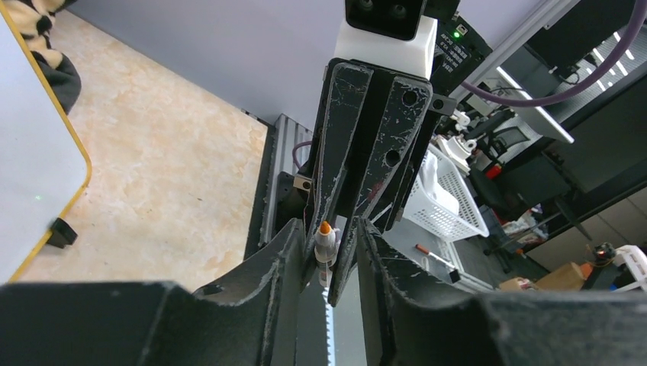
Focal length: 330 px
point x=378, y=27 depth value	18.2 cm
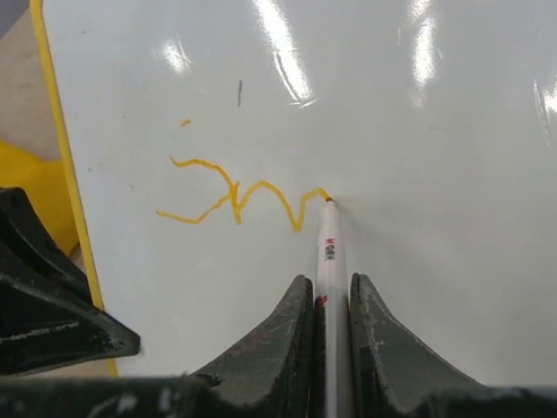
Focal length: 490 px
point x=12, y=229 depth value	30.2 cm
